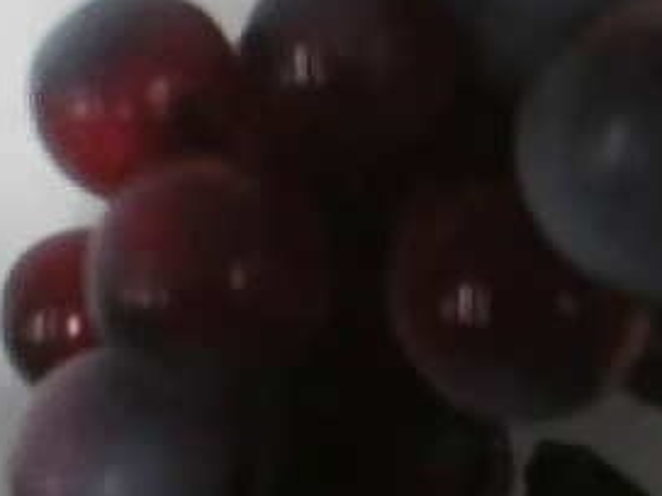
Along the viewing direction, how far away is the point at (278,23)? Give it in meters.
The point at (278,23) sits about 0.092 meters away.
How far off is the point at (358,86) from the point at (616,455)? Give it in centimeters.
About 8.0 centimeters.
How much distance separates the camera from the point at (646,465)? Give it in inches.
The camera is 6.0 inches from the point at (646,465).
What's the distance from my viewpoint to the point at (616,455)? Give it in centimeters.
Looks like 15.2 centimeters.
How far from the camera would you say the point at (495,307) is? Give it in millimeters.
The camera is 84 millimeters from the point at (495,307).
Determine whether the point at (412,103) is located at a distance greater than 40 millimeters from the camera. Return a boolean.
true
